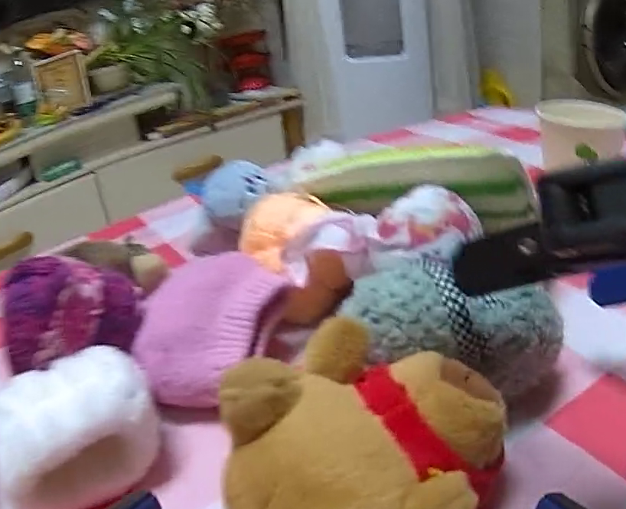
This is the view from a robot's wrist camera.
Query: Next: pixel (235, 94) or the pink knit hat seen at (209, 340), which is closer to the camera? Reply in plain English.
Result: The nearer one is the pink knit hat seen at (209, 340).
Query: Which one is closer to the lens, the purple yarn ball seen at (68, 309) or pixel (14, 142), in this image? Reply in plain English.
Result: The purple yarn ball seen at (68, 309) is in front.
Query: what is distance of pixel (595, 117) to the camera
Reply in plain English.
Result: Pixel (595, 117) sits about 15.4 inches away.
Query: How far do you reckon pixel (149, 204) is from the pink knit hat seen at (209, 340)? Reply in plain English.
Result: 47.2 inches
Query: I'm trying to tell which is farther from the camera, pixel (149, 204) or pixel (493, 298). Reply in plain English.
Result: Pixel (149, 204) lies farther out.
Query: Pixel (576, 336) vs pixel (575, 50), which is nearer the lens? Reply in plain English.
Result: I'd say pixel (576, 336).
